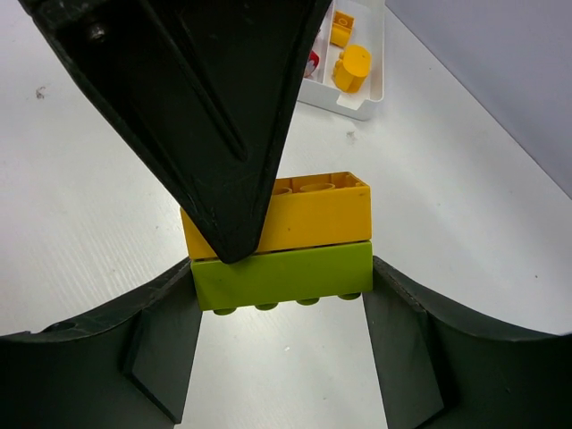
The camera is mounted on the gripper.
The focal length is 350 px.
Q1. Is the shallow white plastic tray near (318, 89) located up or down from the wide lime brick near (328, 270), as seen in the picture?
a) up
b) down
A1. a

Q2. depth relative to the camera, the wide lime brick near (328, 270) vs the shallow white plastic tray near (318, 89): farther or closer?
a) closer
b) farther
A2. a

